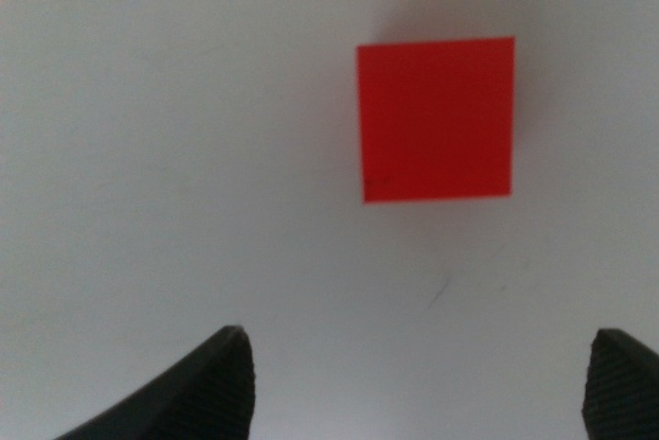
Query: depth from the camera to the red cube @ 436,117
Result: Roughly 6.8 inches.
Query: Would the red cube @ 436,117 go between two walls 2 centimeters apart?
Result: No.
